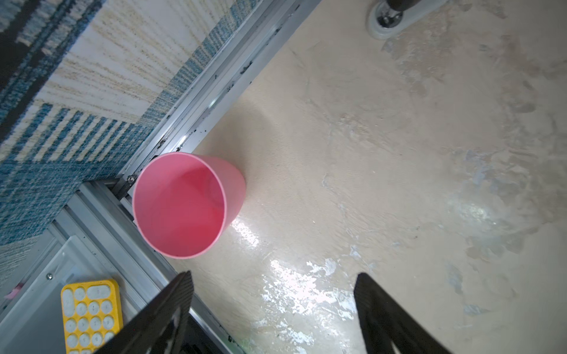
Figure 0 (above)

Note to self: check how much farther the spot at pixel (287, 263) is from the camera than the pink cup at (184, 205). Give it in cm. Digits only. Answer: 4.0
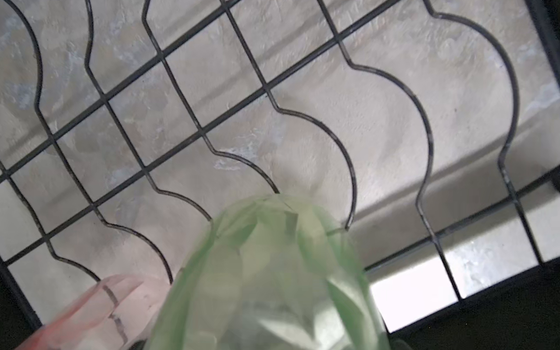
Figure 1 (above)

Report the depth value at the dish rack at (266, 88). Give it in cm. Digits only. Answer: 14.2
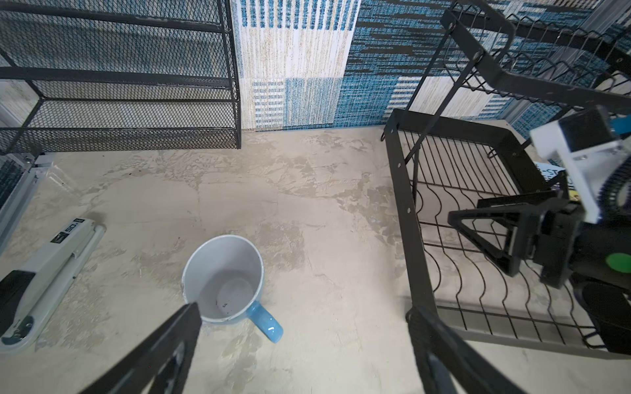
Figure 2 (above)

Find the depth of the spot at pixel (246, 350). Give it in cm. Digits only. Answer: 27.7
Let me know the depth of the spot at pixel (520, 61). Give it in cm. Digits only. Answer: 53.0
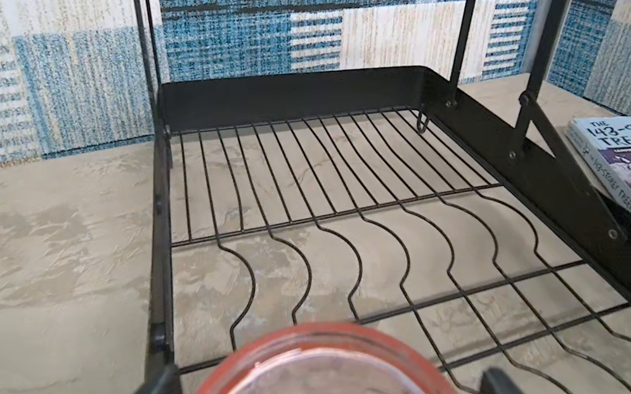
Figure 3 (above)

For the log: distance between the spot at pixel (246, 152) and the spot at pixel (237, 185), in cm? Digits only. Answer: 5.8
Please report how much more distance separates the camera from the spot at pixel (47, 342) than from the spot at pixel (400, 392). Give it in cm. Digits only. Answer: 16.6
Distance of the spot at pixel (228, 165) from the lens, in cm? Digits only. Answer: 39.5
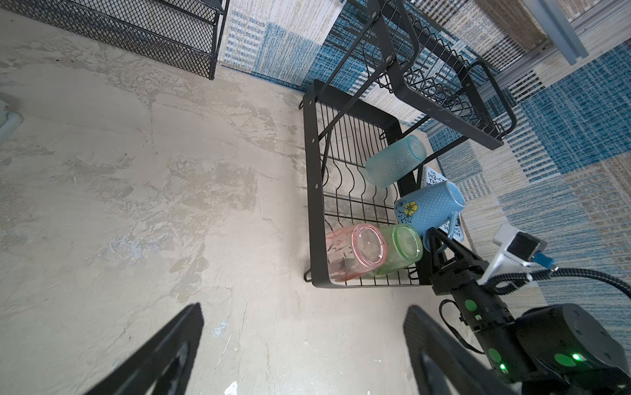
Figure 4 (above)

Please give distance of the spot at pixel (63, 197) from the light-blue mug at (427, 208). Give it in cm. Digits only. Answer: 55.4
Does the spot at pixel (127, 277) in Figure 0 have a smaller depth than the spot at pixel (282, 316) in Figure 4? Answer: yes
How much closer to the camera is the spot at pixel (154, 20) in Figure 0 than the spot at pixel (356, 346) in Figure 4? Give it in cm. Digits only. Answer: 18.1
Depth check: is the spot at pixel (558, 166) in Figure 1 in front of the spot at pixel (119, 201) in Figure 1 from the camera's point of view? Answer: yes
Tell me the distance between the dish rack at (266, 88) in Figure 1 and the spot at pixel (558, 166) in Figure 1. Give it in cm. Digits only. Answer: 13.3
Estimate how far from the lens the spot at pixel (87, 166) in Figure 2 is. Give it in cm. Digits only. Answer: 40.6
